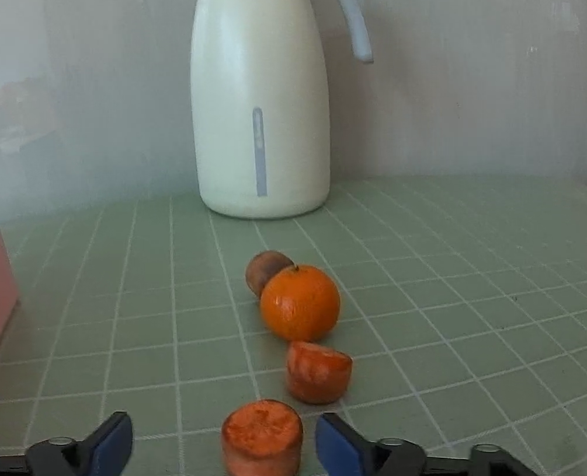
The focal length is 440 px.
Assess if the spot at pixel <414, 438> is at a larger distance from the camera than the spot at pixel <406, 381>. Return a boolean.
False
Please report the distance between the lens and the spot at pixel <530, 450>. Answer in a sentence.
The range from the camera to the spot at pixel <530, 450> is 15.5 cm.
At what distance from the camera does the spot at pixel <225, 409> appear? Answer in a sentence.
Along the camera's viewing axis, the spot at pixel <225, 409> is 18.0 cm out.
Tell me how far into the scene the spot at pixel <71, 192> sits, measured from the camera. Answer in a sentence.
The distance from the camera to the spot at pixel <71, 192> is 46.2 cm.
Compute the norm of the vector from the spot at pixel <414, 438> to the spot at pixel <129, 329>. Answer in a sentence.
The spot at pixel <414, 438> and the spot at pixel <129, 329> sit about 16.8 cm from each other.
